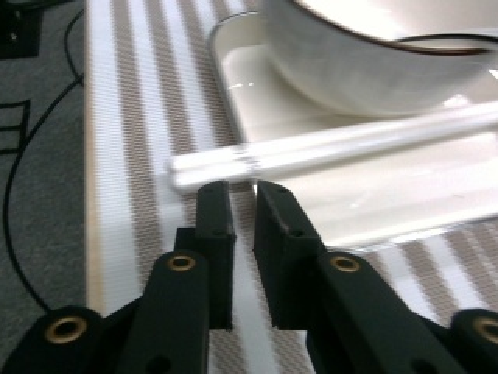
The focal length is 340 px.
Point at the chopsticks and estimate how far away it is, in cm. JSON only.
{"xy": [349, 144], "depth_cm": 14.8}
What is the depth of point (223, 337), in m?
0.127
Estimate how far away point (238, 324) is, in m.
0.130
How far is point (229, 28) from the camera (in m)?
0.196
